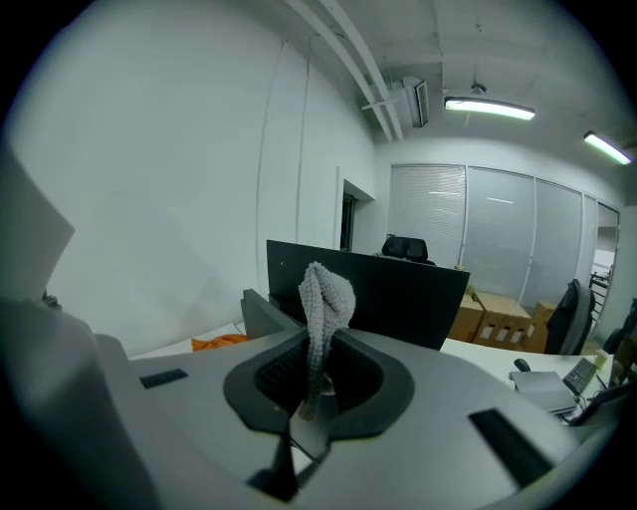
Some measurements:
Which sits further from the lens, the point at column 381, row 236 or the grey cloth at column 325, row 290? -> the point at column 381, row 236
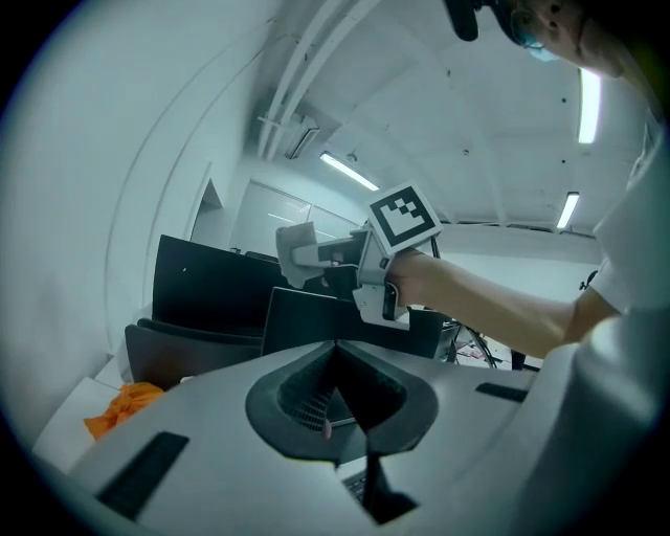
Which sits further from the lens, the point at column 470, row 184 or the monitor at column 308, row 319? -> the point at column 470, row 184
